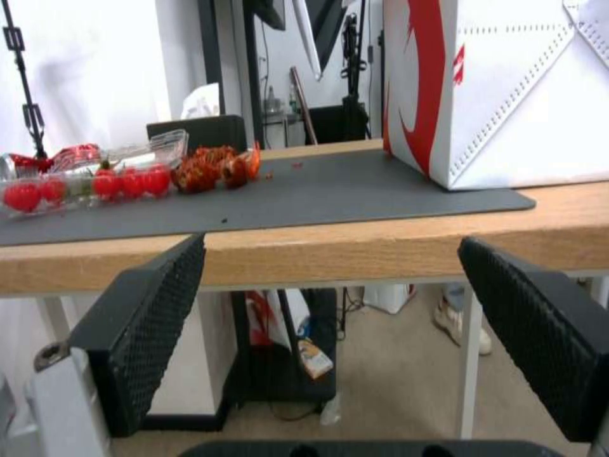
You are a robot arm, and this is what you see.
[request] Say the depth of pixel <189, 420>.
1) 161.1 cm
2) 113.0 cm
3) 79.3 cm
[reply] 2
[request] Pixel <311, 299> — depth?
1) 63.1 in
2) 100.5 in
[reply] 1
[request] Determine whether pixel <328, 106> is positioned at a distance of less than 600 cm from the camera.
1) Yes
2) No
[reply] 1
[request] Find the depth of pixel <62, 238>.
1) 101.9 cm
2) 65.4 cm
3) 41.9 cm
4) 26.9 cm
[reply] 4
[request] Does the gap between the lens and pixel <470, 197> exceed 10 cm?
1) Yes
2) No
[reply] 1
